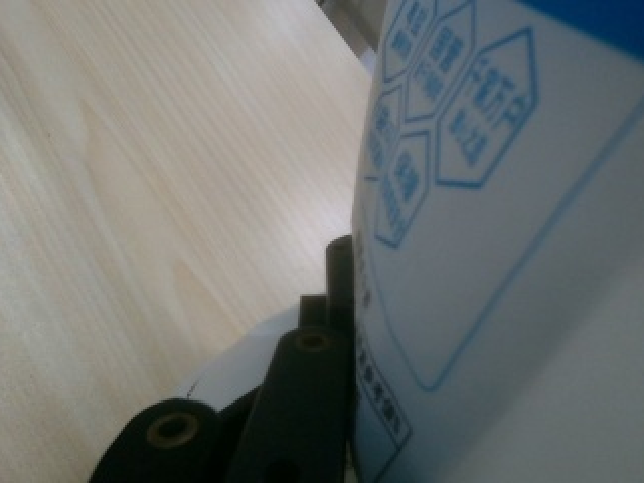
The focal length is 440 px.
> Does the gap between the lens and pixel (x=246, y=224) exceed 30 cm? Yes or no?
No
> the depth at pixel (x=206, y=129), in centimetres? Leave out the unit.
24.5
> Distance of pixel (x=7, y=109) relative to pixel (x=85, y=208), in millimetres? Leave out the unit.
50
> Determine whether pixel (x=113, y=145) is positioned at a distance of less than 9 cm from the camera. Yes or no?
No
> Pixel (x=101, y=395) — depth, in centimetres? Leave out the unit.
14.2
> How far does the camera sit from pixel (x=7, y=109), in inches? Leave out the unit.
6.8
